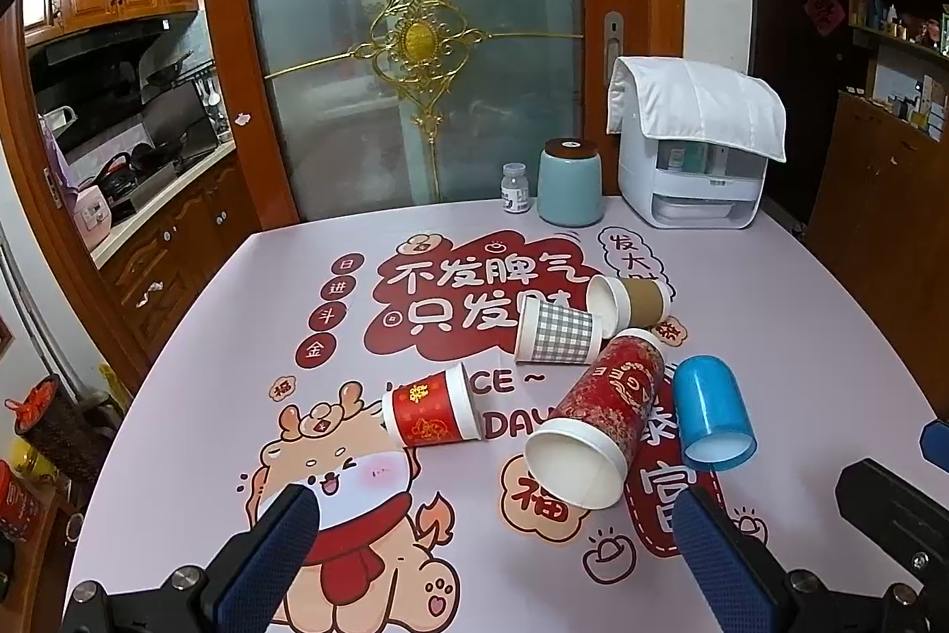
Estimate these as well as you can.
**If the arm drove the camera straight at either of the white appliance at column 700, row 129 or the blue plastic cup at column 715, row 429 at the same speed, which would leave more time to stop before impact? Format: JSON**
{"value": "the white appliance"}

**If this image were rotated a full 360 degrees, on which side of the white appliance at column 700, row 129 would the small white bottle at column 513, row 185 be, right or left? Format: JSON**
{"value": "left"}

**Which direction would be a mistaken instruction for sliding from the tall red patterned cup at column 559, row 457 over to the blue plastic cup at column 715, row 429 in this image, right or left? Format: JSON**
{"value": "left"}

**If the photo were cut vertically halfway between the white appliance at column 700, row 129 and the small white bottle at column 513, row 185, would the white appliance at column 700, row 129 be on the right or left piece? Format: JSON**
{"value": "right"}

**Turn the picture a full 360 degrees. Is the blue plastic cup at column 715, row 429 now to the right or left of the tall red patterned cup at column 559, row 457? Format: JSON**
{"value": "right"}

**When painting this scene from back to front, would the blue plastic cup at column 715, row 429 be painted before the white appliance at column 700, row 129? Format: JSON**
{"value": "no"}

